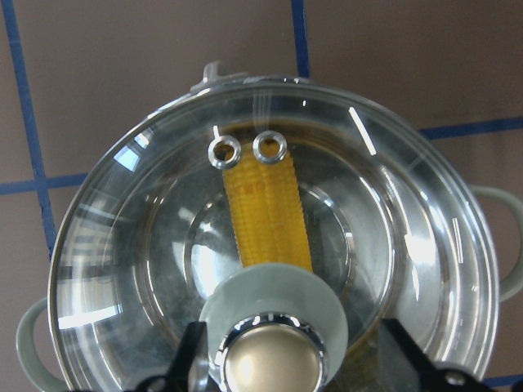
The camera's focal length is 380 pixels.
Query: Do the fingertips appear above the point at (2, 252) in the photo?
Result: No.
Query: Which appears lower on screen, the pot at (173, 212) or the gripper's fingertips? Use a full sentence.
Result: The gripper's fingertips are lower in the image.
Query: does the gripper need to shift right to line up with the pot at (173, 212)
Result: no
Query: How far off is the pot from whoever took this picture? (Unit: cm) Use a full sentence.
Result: The pot lies at roughly 26.6cm from the camera.
